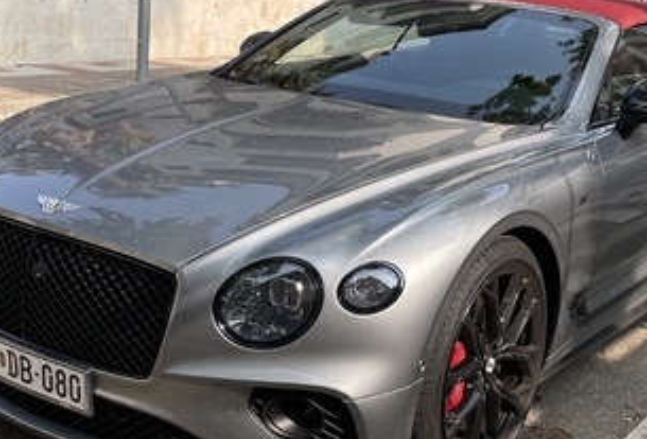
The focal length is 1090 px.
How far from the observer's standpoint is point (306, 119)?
3.84 meters

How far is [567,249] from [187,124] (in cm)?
137

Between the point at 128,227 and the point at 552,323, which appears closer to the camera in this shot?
the point at 128,227

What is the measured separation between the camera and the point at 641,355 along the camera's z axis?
4.78 meters

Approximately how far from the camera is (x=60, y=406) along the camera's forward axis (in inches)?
120

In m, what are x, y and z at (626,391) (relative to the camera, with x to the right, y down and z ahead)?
(1.23, 0.70, 4.36)

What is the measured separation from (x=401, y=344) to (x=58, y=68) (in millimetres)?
11688

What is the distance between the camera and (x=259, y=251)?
9.34 feet

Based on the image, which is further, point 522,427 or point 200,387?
point 522,427

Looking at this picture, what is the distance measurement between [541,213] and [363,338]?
3.11 ft

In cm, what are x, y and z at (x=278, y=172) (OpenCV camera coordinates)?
(-13, -14, 325)

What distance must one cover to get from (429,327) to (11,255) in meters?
1.21

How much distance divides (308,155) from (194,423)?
0.96 metres

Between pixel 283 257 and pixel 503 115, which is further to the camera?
pixel 503 115

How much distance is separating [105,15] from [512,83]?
1183 cm

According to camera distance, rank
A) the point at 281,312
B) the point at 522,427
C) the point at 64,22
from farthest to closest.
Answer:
the point at 64,22
the point at 522,427
the point at 281,312

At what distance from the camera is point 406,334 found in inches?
115

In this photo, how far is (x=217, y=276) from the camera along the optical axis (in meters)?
2.82

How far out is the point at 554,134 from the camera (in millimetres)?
3824

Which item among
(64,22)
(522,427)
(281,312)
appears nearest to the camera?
(281,312)

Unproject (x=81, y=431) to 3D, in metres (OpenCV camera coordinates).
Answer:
(-0.66, 0.58, 3.06)

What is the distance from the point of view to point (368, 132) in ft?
12.1

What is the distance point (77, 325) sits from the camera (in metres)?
3.01
